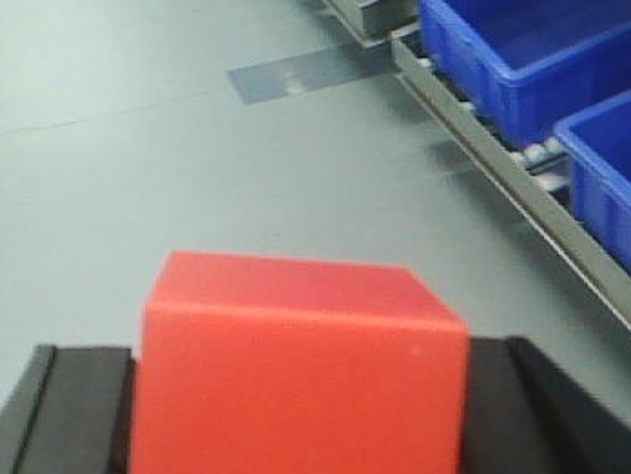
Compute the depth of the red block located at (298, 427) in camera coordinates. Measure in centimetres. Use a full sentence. Relative to the camera, the red block located at (298, 427) sits at a depth of 9.7 cm.
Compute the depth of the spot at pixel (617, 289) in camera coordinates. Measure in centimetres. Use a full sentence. Relative to the camera, the spot at pixel (617, 289) sits at a depth of 118.8 cm.
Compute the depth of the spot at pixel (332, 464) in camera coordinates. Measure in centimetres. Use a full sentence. Relative to the camera, the spot at pixel (332, 464) sits at a depth of 9.9 cm.
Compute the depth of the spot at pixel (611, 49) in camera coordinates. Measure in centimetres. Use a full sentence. Relative to the camera, the spot at pixel (611, 49) sits at a depth of 128.0 cm.
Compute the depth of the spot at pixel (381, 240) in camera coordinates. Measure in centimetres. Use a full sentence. Relative to the camera, the spot at pixel (381, 240) sits at a depth of 150.7 cm.
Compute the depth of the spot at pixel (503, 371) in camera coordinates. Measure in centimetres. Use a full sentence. Relative to the camera, the spot at pixel (503, 371) sits at a depth of 11.0 cm.
